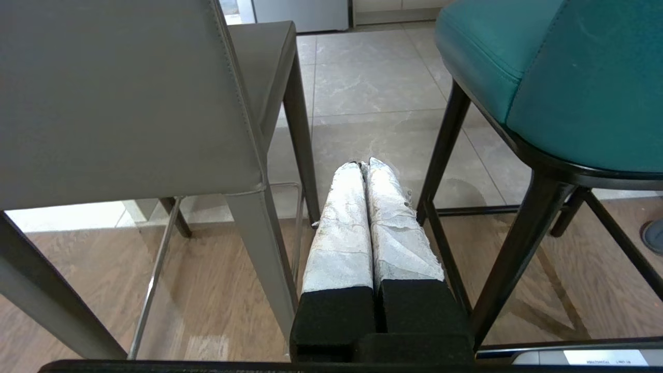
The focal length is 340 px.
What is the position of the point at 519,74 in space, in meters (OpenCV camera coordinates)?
(0.188, -0.118, 0.338)

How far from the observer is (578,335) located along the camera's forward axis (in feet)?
2.463

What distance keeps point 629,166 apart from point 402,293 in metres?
0.329

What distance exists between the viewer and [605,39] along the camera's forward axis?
24.1 cm

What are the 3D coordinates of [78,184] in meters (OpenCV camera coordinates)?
(-0.250, -0.007, 0.325)

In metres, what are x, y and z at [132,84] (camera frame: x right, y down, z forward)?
(-0.155, -0.082, 0.256)

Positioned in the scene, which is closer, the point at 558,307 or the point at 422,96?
the point at 558,307

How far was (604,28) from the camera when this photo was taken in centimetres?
23.8

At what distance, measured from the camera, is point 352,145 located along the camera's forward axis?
1340 mm

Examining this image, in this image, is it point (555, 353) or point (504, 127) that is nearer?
point (504, 127)

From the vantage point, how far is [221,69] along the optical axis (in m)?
0.252

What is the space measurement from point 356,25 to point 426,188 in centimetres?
201.1

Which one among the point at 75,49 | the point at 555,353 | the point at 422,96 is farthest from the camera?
the point at 422,96

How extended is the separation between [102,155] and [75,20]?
11.9cm

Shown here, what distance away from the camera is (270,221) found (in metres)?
0.377

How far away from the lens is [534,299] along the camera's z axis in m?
0.819

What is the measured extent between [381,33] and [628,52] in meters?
2.243

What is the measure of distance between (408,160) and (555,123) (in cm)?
94.7

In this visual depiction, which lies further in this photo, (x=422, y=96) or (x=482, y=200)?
(x=422, y=96)

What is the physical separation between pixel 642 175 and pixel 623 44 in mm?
135

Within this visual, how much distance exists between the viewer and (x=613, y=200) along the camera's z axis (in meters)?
1.020

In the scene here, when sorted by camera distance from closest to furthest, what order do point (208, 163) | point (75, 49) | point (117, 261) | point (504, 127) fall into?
point (75, 49) < point (208, 163) < point (504, 127) < point (117, 261)

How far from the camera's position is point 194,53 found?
0.242 meters
